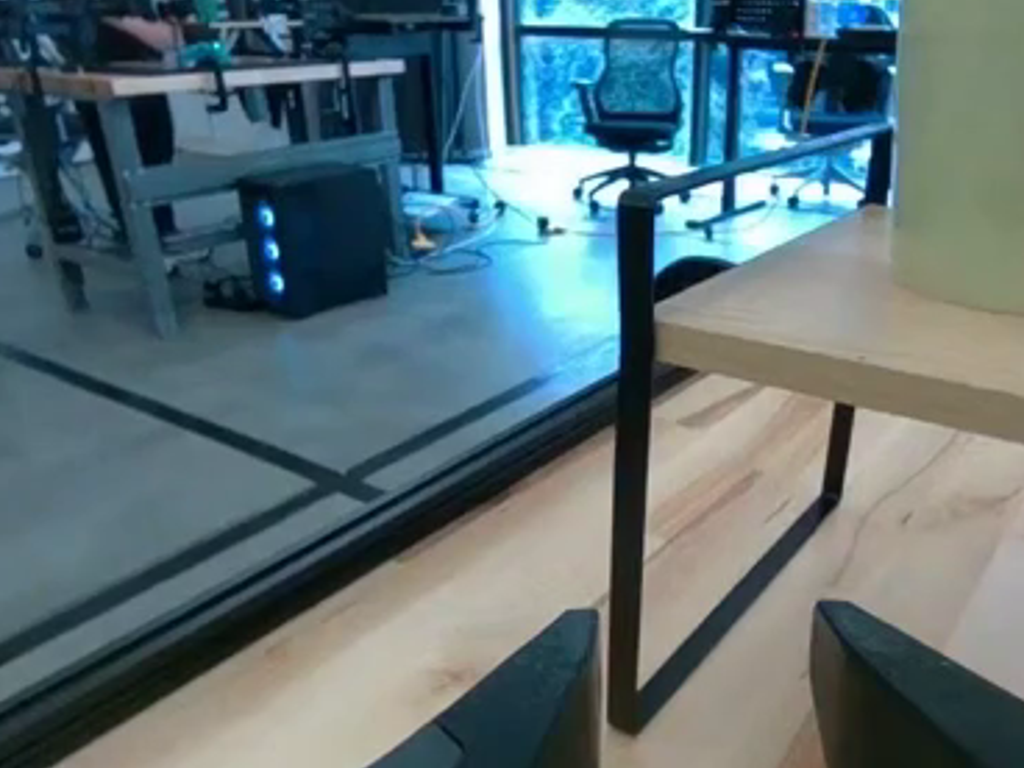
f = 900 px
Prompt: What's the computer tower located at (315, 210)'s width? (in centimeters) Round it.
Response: ~53 cm

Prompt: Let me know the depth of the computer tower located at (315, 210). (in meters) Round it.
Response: ~3.16 m

